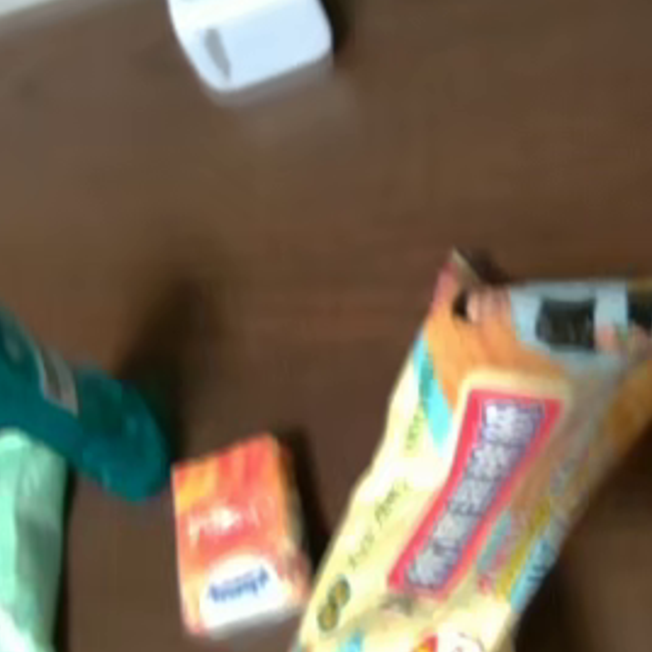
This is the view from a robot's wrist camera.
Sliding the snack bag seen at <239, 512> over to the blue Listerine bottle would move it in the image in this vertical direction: up.
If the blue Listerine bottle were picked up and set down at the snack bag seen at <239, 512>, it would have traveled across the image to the right.
